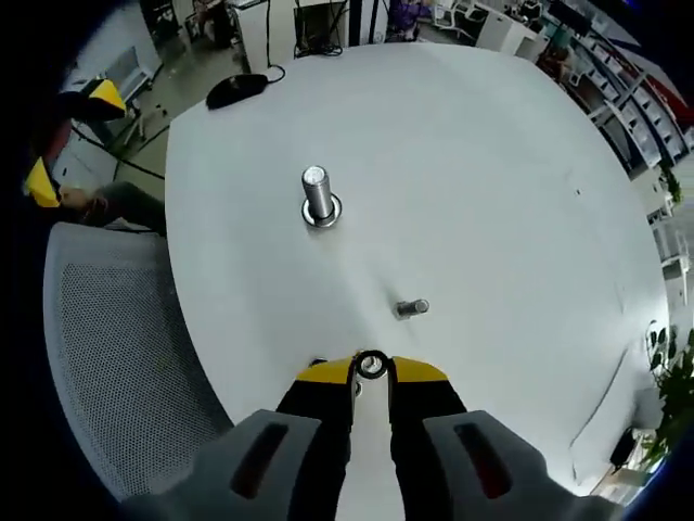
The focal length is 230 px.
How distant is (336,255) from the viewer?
0.672ft

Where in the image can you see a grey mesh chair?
(119,358)

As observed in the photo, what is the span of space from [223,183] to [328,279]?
16.9 cm

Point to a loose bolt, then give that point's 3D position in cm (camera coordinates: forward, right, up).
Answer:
(411, 308), at (15.6, 3.4, -3.5)

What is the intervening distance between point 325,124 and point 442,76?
0.873 ft

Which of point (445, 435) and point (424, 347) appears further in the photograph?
point (424, 347)

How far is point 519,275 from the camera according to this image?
0.692 feet

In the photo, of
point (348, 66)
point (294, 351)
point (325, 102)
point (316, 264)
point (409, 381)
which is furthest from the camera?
point (348, 66)

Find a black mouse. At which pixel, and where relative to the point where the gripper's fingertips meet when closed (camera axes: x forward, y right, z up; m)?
(236,89), offset (0.120, -0.214, 0.326)

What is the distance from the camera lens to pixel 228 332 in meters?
0.179

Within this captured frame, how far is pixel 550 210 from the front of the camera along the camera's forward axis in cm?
24.0

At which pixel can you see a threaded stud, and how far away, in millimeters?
(316, 194), 162 millimeters

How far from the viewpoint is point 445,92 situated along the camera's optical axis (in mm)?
289

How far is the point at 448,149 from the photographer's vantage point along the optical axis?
249mm

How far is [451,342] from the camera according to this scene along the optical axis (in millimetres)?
189

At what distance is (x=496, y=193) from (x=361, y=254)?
0.181 meters

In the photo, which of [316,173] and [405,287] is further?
[405,287]

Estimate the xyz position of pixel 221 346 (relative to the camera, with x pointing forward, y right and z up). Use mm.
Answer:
(175, -134, -83)

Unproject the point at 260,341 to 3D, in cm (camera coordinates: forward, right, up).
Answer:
(18.0, -9.2, -7.3)

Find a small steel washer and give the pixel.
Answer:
[372, 365]

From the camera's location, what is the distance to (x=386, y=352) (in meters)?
0.185
